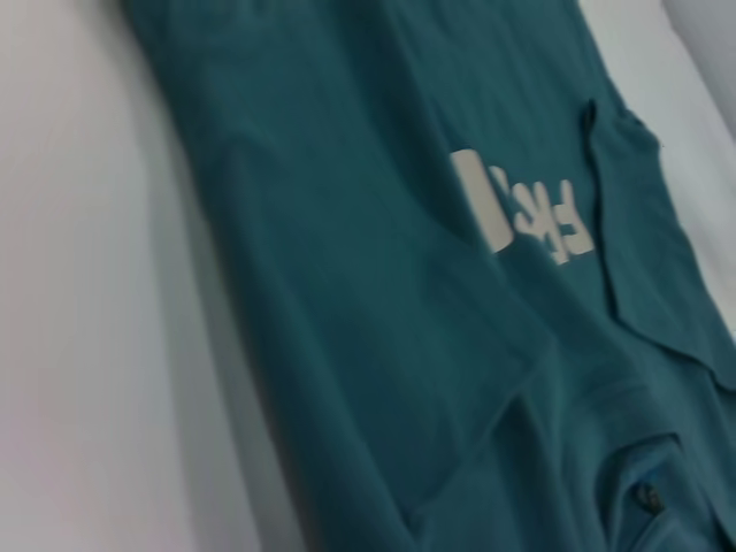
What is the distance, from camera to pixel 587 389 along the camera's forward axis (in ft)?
0.990

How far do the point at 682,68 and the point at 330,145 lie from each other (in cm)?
74.1

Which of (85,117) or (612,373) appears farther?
(612,373)

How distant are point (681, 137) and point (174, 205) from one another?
0.630m

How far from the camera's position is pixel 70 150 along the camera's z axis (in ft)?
0.632

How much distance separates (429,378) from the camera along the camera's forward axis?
22.3cm

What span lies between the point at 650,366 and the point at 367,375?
245 millimetres

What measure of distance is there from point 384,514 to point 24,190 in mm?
123

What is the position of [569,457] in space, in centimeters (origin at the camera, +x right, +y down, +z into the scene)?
(8.1, 6.8, 27.3)

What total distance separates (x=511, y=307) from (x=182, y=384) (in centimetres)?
12.8

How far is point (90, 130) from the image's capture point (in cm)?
20.1

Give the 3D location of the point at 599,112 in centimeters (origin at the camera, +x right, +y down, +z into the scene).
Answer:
(17.5, -12.4, 51.7)

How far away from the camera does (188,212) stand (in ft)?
0.692

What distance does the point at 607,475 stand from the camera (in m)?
0.290

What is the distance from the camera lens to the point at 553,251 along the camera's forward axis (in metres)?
0.368

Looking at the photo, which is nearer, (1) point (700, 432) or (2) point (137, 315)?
(2) point (137, 315)

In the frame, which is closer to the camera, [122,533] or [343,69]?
[122,533]

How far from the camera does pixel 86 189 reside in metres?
0.190

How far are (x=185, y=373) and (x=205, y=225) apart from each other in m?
0.049

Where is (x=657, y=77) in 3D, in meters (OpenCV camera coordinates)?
(0.309, -0.212, 0.736)

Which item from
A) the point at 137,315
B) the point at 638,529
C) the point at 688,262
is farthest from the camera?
the point at 688,262

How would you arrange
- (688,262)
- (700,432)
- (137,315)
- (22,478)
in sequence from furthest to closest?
(688,262), (700,432), (137,315), (22,478)

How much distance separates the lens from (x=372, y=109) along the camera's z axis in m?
0.286
